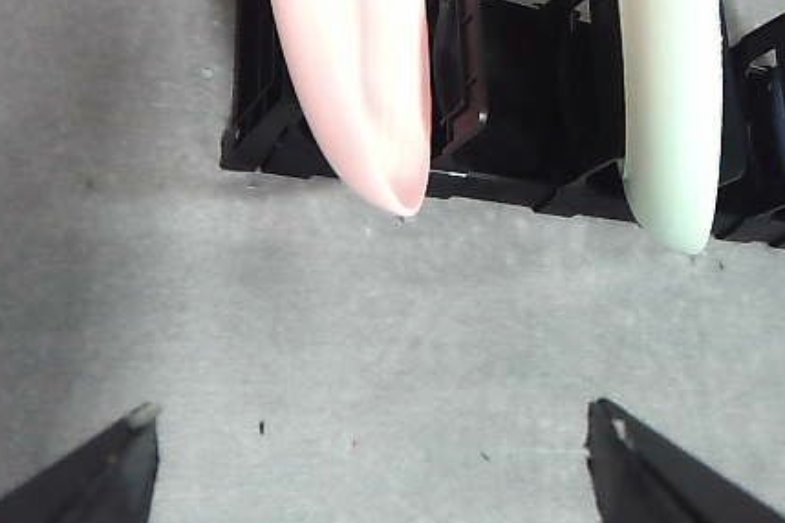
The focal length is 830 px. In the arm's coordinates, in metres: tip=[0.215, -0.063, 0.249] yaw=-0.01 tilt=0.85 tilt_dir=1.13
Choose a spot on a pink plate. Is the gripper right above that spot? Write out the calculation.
Pink plate: pixel (337, 64)
Going straight down, the gripper lands at: (118, 520)
Error right in the picture: about 0.031 m
Error up in the picture: about 0.128 m
Picture right, in the arm's axes = (cos(yaw), sin(yaw)) = (cos(-0.01), sin(-0.01)) = (1.000, -0.010)
Picture up, in the arm's axes = (-sin(yaw), cos(yaw)) = (0.010, 1.000)
Move = error right * picture right + error up * picture up = 0.031 * (1.000, -0.010) + 0.128 * (0.010, 1.000) = (0.032, 0.128) m
Target = tip + move = (0.215, -0.063) + (0.032, 0.128) = (0.247, 0.065) m
Distance to move = sqrt(0.032^2 + 0.128^2) = 0.132 m
Lined up (within 0.02 m)? 0.132 >= 0.02, so no
